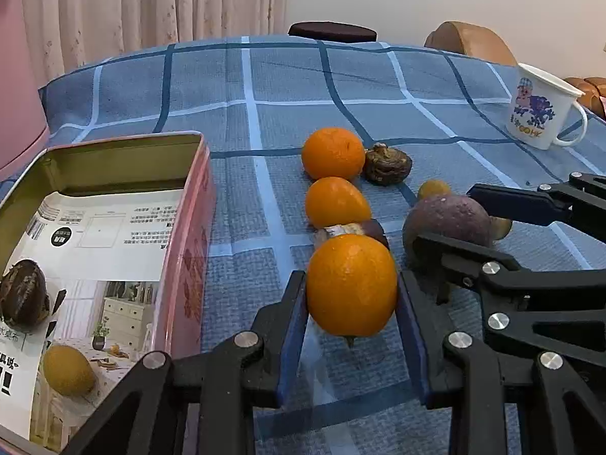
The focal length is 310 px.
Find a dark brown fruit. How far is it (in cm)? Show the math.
Position in the image: (386, 164)
Edge pixels: (379, 184), (393, 148)
Size in the image = √((393 − 379)² + (184 − 148)²) = 39 px
Actual size ≈ 3.1 cm
Distance = focal length × actual size / size in the image = 310 × 3.1 / 39 = 24.6 cm
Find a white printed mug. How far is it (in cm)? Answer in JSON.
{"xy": [542, 100], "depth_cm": 32.6}
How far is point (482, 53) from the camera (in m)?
1.23
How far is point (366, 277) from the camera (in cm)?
10.3
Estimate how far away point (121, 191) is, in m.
0.19
